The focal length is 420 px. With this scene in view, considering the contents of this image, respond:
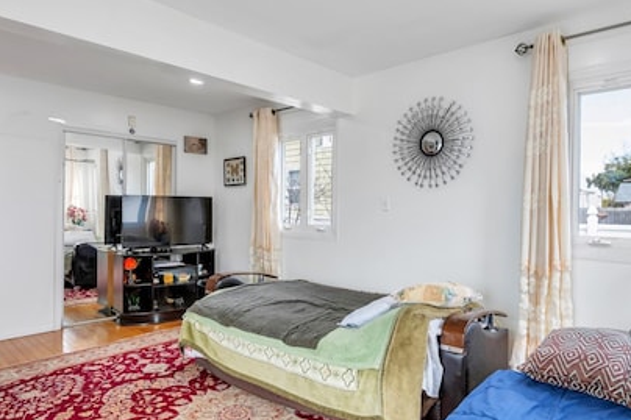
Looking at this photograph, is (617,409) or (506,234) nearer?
(617,409)

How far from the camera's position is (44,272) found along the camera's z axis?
4.56 meters

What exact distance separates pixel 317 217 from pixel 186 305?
2045mm

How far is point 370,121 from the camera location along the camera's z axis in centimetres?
403

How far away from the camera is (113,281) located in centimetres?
497

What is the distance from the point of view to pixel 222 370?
3.01 metres

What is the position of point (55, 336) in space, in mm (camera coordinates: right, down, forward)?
(-2580, 1274, 4397)

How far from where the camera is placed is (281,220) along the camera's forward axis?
16.1 ft

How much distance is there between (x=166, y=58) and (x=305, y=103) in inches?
51.3

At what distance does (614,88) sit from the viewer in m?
2.62

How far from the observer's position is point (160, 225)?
5151 mm

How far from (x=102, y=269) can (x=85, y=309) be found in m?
0.59

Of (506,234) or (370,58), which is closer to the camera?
(506,234)

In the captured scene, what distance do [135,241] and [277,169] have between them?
1824mm

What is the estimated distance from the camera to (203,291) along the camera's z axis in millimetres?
5371

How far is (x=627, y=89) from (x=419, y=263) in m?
1.97

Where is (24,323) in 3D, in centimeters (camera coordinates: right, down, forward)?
(-289, 115, 442)

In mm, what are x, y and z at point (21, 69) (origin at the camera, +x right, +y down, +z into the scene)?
(-2719, -1306, 4157)

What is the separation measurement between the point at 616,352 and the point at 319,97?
3012 mm

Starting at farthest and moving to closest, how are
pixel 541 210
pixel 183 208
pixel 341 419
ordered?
pixel 183 208 → pixel 541 210 → pixel 341 419

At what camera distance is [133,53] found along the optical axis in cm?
269

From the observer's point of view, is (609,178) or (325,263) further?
(325,263)

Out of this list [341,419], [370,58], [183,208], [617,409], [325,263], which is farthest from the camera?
[183,208]
